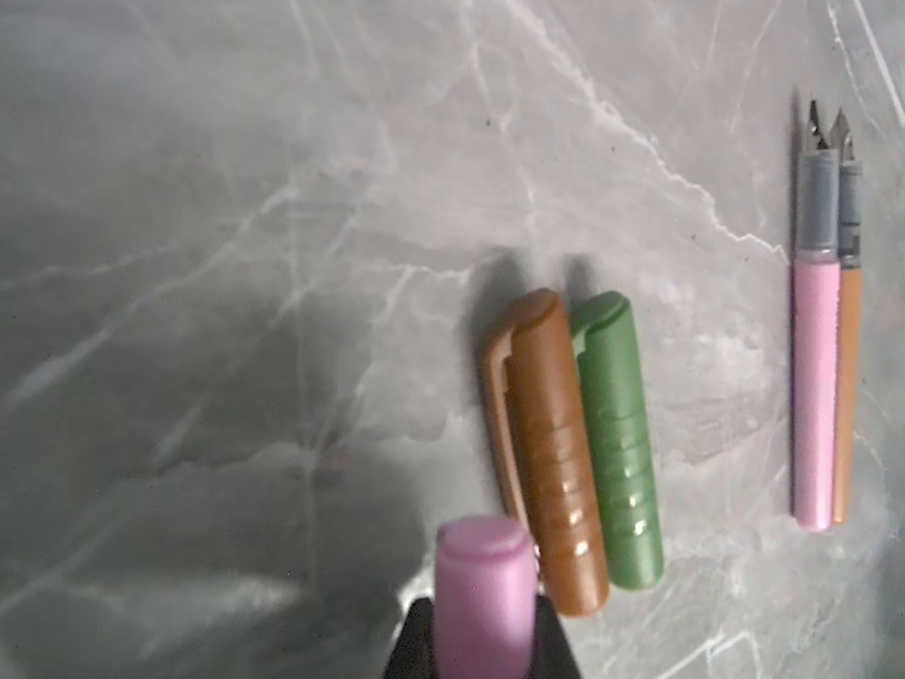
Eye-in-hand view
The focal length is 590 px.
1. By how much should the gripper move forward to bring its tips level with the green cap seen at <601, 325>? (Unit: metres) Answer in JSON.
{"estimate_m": 0.036}
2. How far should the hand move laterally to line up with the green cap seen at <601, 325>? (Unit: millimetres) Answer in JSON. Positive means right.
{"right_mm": 23}
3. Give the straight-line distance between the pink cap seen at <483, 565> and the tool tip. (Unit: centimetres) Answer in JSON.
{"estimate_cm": 2.9}
